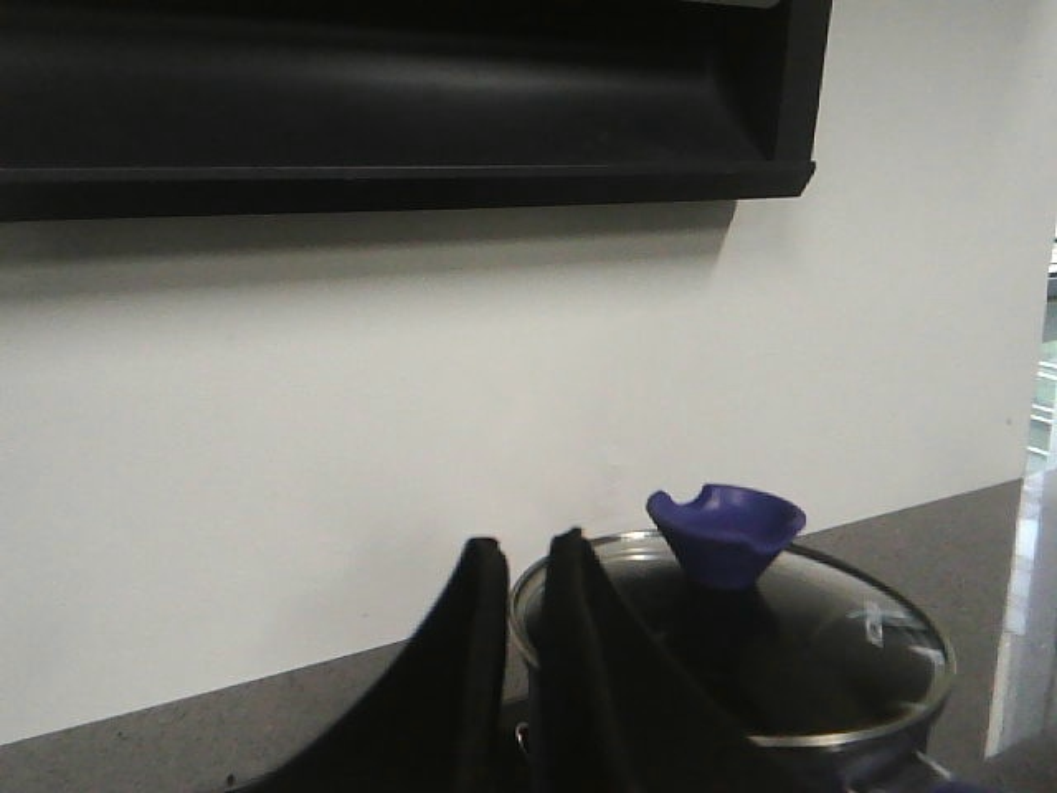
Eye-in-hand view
- Does the width of the purple lid knob @ (724, 536) exceed 2 cm?
- yes
- Tell me the distance between the camera and the purple lid knob @ (724, 536).
- approximately 29.6 cm
